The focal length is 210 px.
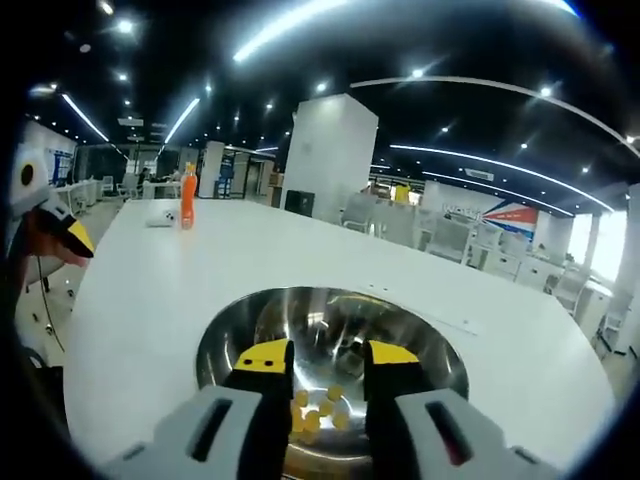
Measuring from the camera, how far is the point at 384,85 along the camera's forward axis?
249.3 centimetres

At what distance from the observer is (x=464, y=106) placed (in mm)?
2316

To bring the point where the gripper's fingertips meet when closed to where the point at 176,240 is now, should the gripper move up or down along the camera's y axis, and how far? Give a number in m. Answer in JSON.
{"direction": "up", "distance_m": 0.058}

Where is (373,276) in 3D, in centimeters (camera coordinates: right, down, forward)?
(11.7, 9.3, 54.6)

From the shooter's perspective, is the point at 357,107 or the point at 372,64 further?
the point at 357,107

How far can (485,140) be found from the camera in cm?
302.5

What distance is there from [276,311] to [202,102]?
5.15m

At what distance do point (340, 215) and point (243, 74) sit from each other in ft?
9.51

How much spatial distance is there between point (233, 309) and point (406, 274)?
21.25 inches

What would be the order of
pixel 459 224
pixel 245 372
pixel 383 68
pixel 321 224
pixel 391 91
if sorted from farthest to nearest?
1. pixel 391 91
2. pixel 383 68
3. pixel 459 224
4. pixel 321 224
5. pixel 245 372

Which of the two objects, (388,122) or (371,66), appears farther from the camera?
(388,122)

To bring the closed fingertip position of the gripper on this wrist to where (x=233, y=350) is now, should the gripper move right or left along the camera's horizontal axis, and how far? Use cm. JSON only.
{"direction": "left", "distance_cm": 8.2}

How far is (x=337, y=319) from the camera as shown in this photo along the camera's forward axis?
0.20 m

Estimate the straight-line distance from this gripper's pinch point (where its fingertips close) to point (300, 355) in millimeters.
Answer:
85

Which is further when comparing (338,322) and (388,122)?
(388,122)

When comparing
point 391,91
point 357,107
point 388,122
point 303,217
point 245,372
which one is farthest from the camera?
point 388,122

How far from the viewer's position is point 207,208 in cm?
117.7

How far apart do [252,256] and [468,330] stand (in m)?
0.54

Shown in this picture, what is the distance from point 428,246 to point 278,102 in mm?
3740

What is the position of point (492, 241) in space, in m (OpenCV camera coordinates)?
(1.668, 0.000, 1.689)

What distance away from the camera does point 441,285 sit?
0.54 meters

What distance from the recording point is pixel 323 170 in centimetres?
300.8

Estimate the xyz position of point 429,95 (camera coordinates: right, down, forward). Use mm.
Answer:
(1543, -2254, 2407)

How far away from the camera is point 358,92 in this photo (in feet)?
9.32

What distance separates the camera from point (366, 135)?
3.29 metres

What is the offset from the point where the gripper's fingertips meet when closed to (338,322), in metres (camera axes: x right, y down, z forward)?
(-0.002, 0.026, 0.073)

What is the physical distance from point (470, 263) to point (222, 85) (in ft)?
15.55
